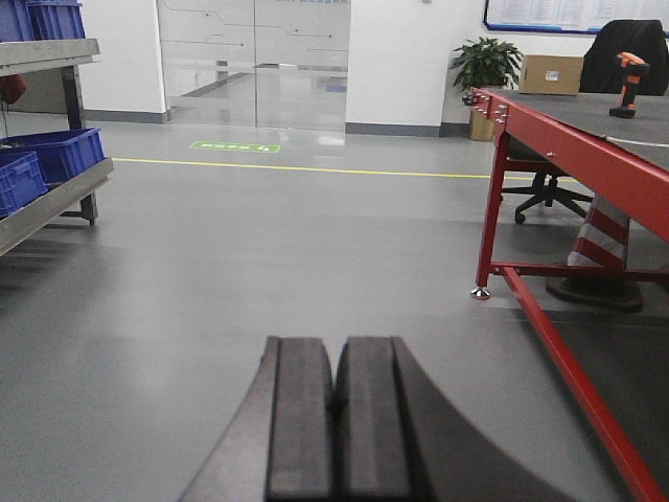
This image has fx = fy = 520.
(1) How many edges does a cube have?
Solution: Twelve
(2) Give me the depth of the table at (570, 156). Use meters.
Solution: 1.3 m
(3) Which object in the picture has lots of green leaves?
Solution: It is a potted plant.
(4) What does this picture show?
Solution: It shows a workshop-like indoor space with a smooth grey floor, a red-framed workbench on the right, a rack with blue bins on the left, and dark gripper fingers at the bottom.
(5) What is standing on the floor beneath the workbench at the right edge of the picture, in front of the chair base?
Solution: A striped traffic cone
